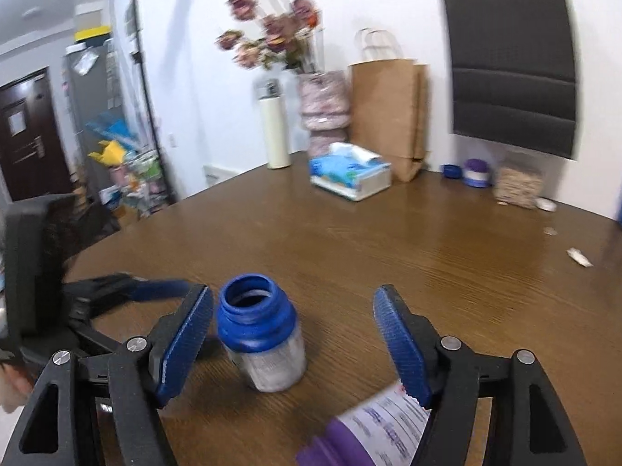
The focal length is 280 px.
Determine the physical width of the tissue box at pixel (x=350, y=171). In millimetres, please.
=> ~99 millimetres.
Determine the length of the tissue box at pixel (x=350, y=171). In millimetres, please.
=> ~155 millimetres.
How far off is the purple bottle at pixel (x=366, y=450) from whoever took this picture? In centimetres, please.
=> ~10.7 centimetres.
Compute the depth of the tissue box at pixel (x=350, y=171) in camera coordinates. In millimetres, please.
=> ~508 millimetres.
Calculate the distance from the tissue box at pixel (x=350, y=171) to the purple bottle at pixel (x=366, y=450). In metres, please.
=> ~0.455 metres.
